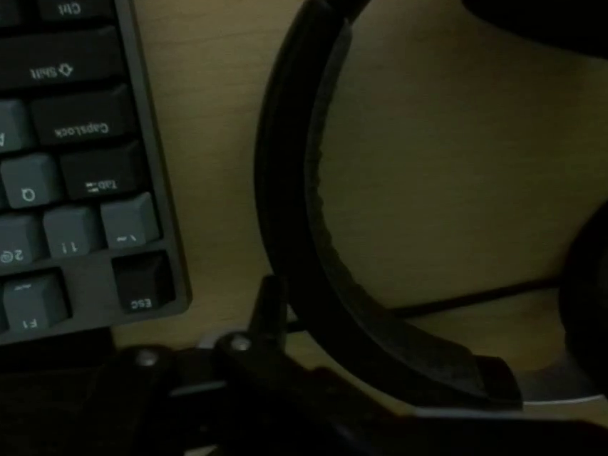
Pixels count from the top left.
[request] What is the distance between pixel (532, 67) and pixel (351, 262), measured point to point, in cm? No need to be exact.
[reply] approx. 12 cm
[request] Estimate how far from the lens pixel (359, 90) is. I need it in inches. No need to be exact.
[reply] approx. 9 in
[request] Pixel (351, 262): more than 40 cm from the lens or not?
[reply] no
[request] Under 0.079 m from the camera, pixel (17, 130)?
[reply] no
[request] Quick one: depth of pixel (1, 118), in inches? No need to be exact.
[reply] approx. 7 in
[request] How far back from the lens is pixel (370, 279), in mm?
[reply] approx. 239 mm
